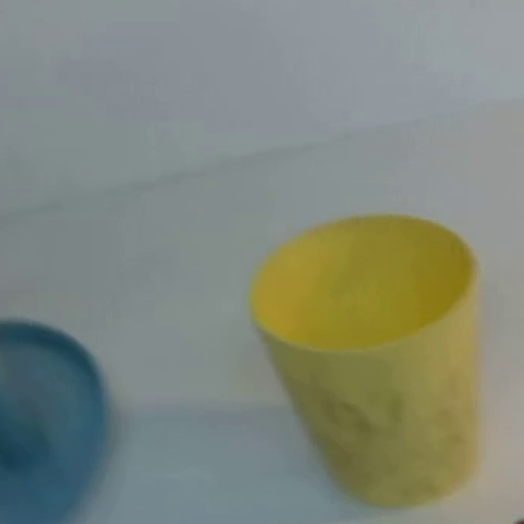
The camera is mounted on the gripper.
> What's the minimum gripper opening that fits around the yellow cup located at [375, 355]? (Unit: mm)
It's about 69mm across.
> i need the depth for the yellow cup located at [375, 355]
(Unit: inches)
It's 11.1in away.
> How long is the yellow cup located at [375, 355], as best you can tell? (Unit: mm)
My estimate is 105mm.
